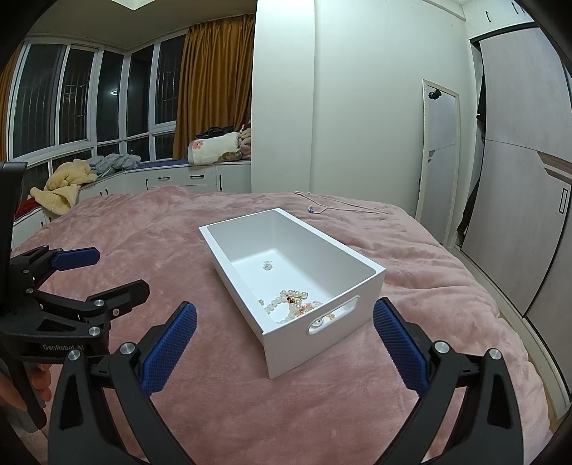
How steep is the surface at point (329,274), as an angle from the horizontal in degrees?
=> 86
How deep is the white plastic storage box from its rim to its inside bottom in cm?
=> 9.6
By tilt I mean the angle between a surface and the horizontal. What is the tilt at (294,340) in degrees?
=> 88
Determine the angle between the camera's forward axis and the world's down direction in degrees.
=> 65
